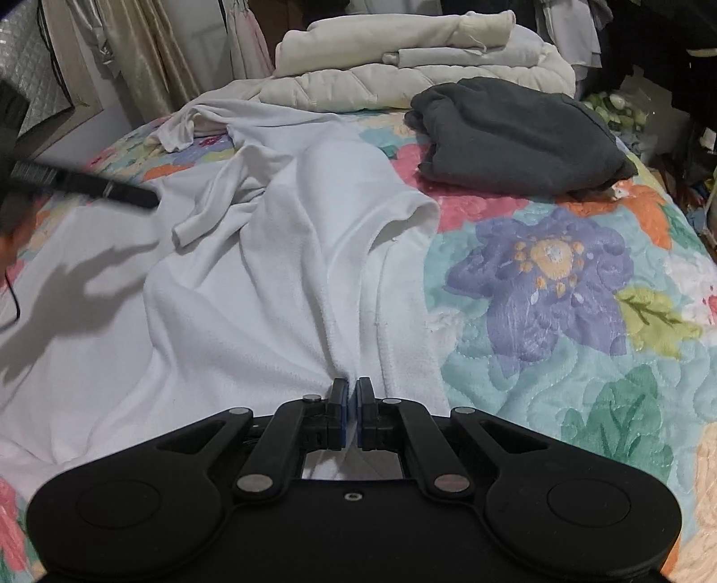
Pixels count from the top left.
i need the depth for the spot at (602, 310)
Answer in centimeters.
15.9 cm
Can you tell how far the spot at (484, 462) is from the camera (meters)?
0.064 m
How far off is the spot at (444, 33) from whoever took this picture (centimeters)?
33.2 cm
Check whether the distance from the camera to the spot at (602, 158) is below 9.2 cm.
No
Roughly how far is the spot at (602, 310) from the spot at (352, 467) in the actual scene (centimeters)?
16.7 cm
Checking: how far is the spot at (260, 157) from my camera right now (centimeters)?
28.4 cm
